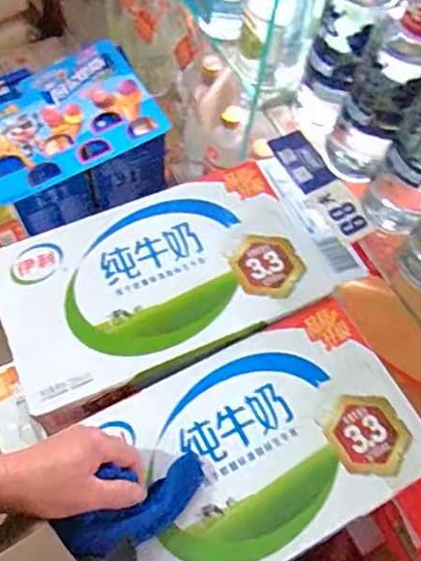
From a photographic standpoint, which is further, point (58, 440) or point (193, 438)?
point (193, 438)

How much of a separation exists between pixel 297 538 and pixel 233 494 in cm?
6.7

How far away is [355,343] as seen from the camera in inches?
24.74

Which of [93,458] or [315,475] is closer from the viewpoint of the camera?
[93,458]

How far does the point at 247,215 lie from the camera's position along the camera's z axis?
2.225 feet

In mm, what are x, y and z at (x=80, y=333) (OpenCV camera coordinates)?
(-136, 55, 600)

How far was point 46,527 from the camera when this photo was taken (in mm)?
439

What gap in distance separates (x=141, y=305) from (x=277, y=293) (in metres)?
0.148

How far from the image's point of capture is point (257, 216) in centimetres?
67.9

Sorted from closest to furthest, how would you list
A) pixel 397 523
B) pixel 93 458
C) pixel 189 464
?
1. pixel 93 458
2. pixel 189 464
3. pixel 397 523

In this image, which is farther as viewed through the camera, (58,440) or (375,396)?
(375,396)

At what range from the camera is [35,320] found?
1.972ft

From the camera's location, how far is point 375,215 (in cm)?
60.3

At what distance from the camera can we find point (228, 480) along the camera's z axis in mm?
558

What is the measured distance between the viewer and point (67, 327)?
602 mm

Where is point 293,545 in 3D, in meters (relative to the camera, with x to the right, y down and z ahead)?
(0.074, 0.237, 0.535)

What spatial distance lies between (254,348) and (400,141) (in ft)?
0.827

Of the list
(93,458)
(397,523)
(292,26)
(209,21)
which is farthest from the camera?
(397,523)

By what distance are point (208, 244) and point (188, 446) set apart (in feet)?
0.727

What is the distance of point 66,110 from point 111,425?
0.564 metres

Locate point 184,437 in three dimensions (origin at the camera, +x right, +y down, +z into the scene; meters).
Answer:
(-0.026, 0.151, 0.567)

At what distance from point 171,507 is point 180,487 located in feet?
0.066

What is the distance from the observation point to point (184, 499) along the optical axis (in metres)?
0.540
